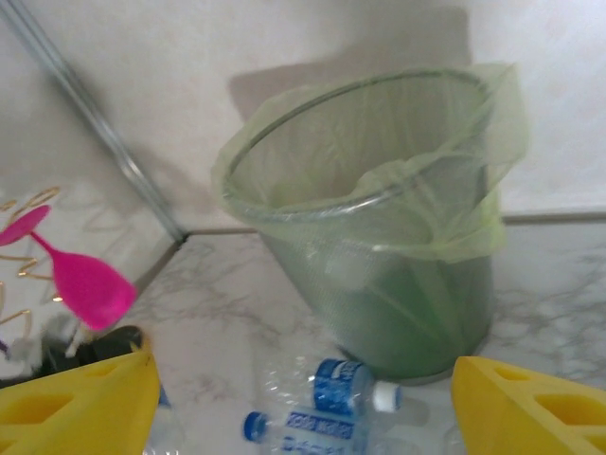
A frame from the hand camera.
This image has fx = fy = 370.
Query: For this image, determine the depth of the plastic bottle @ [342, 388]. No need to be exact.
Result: Roughly 40 cm
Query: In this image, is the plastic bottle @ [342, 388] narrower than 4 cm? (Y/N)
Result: N
